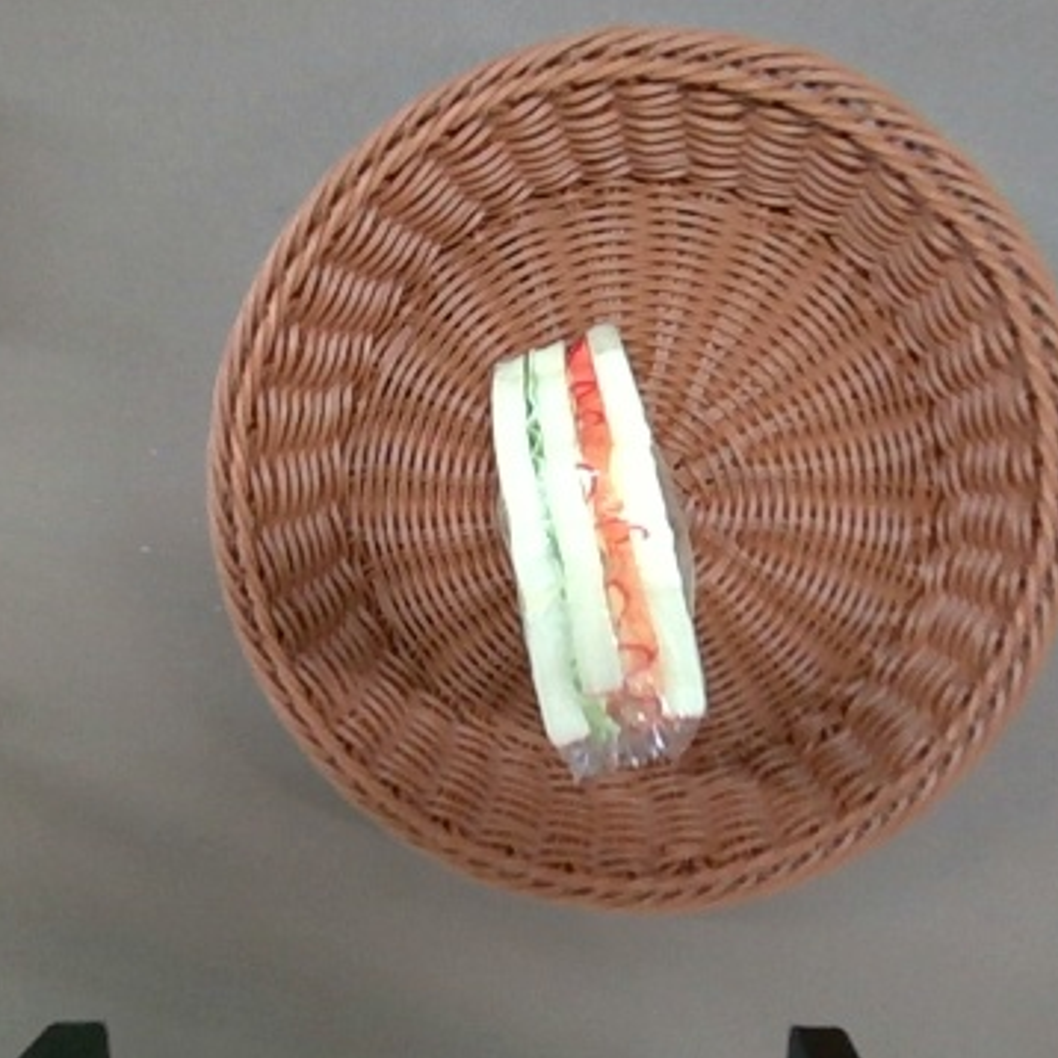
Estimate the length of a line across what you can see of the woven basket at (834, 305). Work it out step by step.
Actual size ≈ 28.9 cm
Opposite edges: (622, 904), (673, 34)
Size in pixels = sqrt((673 - 622)^2 + (904 - 34)^2) = 871 px
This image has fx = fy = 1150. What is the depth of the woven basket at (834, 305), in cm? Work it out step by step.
Depth = focal length * actual size / size in pixels = 1150 * 28.9 / 871 = 38.2 cm
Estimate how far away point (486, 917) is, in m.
0.488
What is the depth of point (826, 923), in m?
0.478
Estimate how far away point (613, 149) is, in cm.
38.6
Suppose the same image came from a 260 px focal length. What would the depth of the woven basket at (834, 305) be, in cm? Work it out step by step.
Depth = focal length * actual size / size in pixels = 260 * 28.9 / 871 = 8.6 cm
